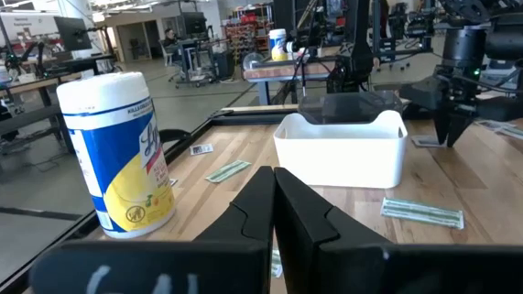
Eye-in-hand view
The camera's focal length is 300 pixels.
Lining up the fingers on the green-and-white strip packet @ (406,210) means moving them 18.8 cm right and 16.7 cm down.
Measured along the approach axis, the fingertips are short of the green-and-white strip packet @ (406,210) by 22.4 cm.
